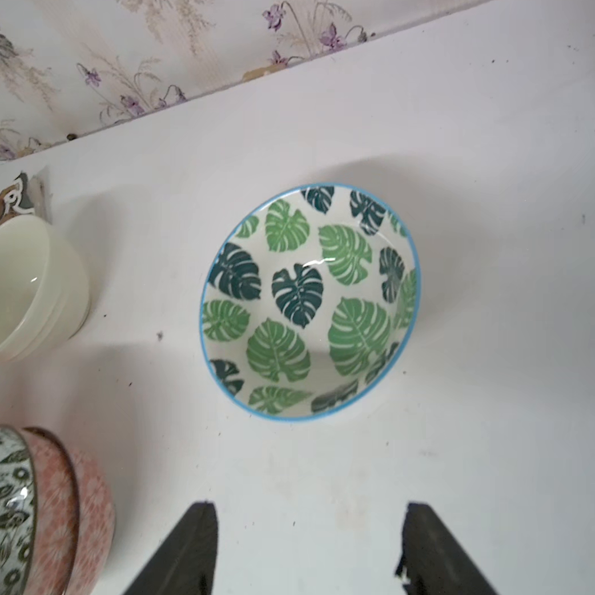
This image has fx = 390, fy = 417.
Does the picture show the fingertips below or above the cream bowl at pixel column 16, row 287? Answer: The fingertips appear below the cream bowl at pixel column 16, row 287 in the picture.
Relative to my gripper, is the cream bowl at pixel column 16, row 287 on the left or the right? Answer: I'm going with left.
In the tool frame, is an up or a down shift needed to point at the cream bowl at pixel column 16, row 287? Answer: It's down.
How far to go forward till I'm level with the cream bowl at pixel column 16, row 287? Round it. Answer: I'd say 10 in.
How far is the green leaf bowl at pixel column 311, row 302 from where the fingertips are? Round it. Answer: Estimated at 6 in.
